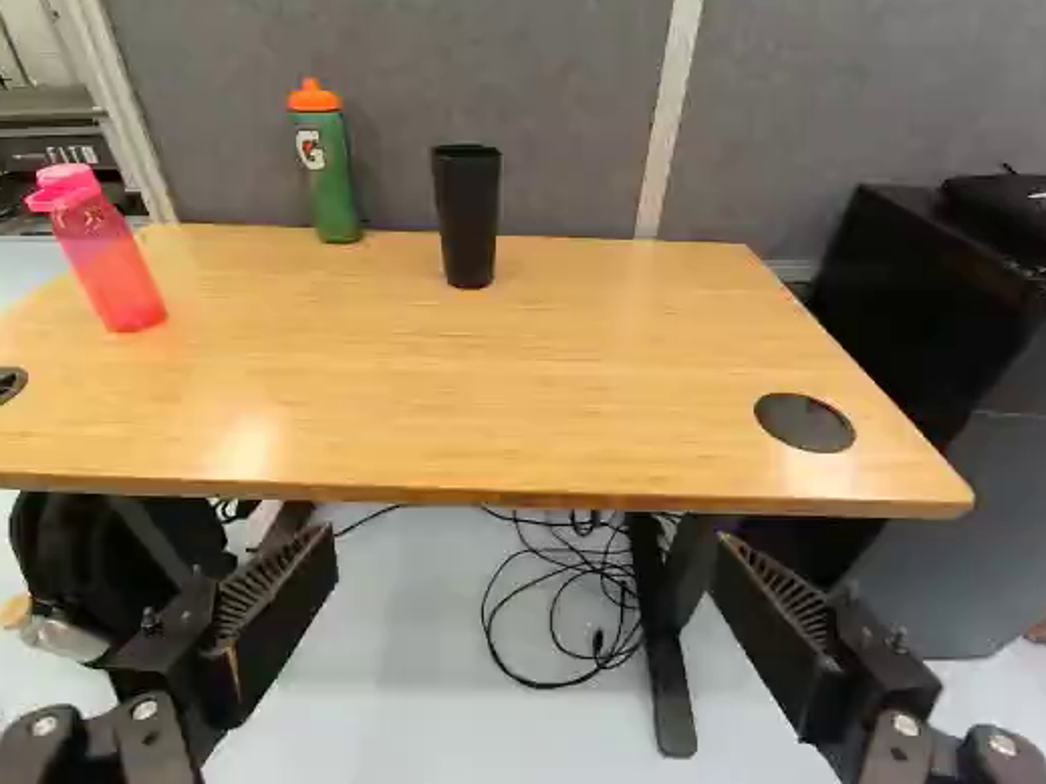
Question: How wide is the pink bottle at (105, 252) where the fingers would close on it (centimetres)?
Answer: 7.2 centimetres

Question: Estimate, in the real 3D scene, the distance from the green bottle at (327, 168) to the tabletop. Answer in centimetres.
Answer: 51.2 centimetres

